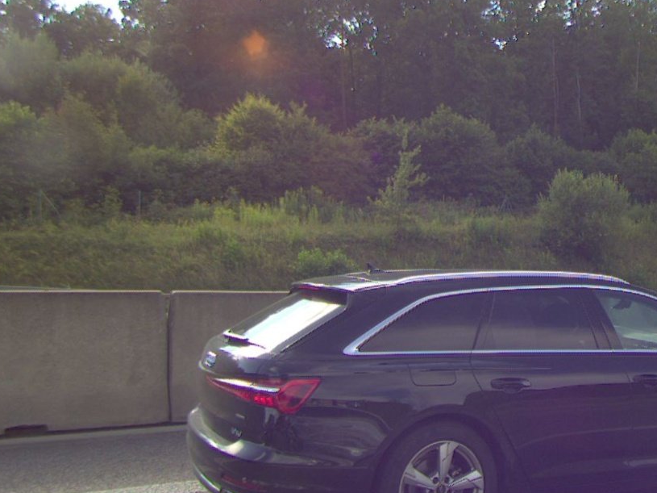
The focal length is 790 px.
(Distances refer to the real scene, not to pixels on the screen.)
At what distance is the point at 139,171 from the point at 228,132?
7.26 m

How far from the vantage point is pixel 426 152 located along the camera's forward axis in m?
44.2

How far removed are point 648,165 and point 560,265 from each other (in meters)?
15.1

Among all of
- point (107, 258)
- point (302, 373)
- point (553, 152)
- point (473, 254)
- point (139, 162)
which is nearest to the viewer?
point (302, 373)

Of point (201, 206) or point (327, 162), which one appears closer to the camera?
point (201, 206)

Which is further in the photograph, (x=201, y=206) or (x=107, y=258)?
(x=201, y=206)

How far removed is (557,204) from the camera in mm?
36272

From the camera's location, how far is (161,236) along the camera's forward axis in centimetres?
3046

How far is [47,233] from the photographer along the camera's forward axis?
95.7ft

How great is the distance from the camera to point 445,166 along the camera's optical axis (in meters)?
43.9

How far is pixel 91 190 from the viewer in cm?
3863

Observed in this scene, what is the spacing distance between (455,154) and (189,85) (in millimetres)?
41339

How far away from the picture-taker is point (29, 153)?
36.1 m

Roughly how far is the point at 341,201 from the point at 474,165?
9.84 m

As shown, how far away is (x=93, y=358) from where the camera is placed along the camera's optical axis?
7505mm

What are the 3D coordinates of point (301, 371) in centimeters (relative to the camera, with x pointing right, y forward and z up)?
(-12, 396, -59)

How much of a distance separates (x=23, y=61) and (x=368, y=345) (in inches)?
2310

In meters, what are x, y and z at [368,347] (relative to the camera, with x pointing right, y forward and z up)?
(0.21, 4.10, -0.50)

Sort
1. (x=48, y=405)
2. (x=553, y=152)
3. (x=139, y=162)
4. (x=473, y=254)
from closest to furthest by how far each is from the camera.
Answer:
(x=48, y=405) → (x=473, y=254) → (x=139, y=162) → (x=553, y=152)

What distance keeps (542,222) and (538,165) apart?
34.5ft

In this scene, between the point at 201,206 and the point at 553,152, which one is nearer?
the point at 201,206

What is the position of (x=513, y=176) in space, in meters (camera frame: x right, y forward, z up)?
(10.69, 44.91, 3.91)

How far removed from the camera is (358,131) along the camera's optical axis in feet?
146
